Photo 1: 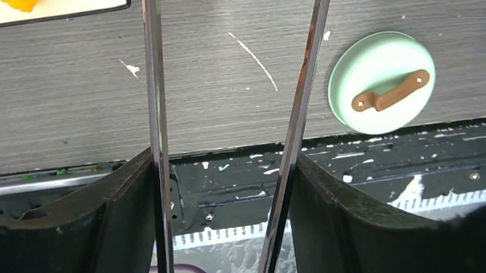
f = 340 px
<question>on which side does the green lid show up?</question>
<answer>Right.</answer>
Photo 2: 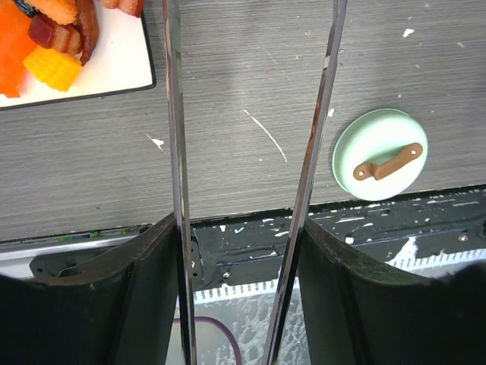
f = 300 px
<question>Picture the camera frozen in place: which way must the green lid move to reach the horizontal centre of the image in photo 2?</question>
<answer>Left.</answer>
